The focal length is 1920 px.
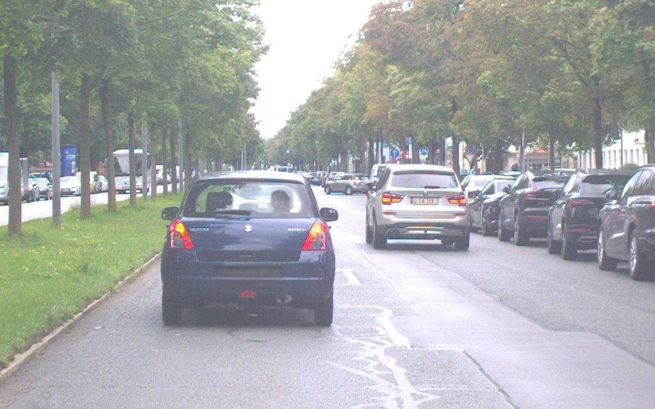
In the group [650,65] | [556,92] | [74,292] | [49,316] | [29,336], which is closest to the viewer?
[29,336]

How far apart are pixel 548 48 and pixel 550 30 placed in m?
2.19

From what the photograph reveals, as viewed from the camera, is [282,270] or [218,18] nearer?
[282,270]

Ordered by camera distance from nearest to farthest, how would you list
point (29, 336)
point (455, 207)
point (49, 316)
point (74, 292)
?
point (29, 336) → point (49, 316) → point (74, 292) → point (455, 207)

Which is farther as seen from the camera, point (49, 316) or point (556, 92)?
point (556, 92)

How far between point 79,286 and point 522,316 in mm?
4848

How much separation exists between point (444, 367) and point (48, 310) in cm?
419

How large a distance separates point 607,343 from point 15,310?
5.39 meters

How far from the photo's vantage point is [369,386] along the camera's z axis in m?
13.5

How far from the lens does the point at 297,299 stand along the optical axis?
17476 millimetres

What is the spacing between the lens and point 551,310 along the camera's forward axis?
21588 millimetres

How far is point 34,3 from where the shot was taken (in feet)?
84.1

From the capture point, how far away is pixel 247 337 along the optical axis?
17467 mm

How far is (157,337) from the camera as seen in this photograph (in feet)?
57.4

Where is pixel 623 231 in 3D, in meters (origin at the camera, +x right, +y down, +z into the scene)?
(4.59, 0.42, 29.89)

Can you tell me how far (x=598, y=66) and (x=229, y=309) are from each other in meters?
29.2

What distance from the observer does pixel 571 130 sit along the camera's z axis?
54178 millimetres

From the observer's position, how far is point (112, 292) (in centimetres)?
2124

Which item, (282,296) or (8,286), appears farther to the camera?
(8,286)

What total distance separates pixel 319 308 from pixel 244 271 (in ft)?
3.58

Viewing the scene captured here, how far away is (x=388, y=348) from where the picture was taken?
54.3 feet

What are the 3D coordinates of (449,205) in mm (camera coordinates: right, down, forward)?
(2289, 13, 35883)

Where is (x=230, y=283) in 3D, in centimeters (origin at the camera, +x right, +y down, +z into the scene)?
(-88, 72, 1742)
